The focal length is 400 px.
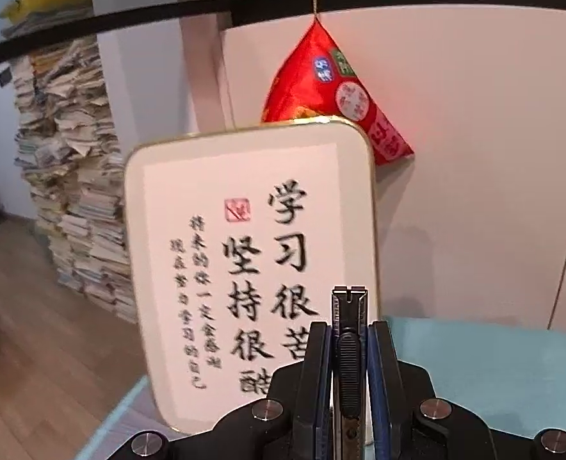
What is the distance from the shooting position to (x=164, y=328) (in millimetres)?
297

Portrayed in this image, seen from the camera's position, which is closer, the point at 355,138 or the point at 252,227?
the point at 355,138

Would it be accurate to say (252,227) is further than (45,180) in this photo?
No

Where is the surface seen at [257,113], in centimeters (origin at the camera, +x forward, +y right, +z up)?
(58.8, -4.3, 17.7)

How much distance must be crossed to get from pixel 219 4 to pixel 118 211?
657 mm

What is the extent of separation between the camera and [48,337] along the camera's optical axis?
4.193ft

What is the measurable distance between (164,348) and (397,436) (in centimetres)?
26.2

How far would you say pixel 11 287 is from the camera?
1.66 m

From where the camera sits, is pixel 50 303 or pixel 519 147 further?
pixel 50 303

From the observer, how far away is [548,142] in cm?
39.1

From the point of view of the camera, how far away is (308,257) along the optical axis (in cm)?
26.3

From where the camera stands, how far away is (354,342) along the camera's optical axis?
113 millimetres

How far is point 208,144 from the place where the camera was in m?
0.28

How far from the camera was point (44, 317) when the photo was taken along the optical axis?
139.1 centimetres

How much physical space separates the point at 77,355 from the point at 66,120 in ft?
2.48

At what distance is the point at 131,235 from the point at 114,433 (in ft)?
0.61

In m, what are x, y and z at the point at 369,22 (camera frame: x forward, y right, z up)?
(0.436, 0.099, 0.260)

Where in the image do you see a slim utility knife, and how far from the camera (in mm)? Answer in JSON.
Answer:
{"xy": [348, 434], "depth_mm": 109}
